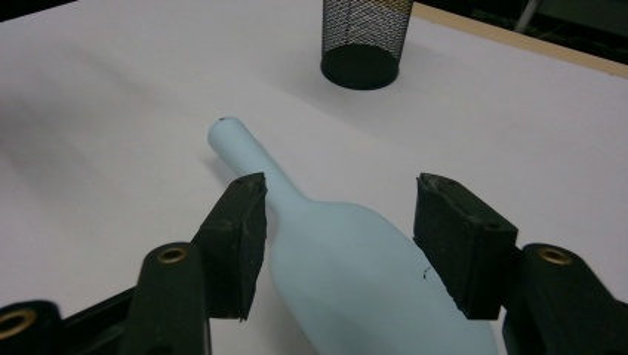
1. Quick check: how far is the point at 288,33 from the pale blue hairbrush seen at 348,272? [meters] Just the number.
0.333
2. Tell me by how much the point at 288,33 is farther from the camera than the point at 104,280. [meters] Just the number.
0.205
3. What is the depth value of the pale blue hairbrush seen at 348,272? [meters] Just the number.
0.153
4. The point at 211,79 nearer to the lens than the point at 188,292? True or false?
false
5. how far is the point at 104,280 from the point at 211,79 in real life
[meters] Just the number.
0.214
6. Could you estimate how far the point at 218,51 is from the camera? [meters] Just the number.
0.366
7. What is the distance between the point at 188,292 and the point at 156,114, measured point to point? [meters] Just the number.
0.275
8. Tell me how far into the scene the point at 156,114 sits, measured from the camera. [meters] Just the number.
0.291
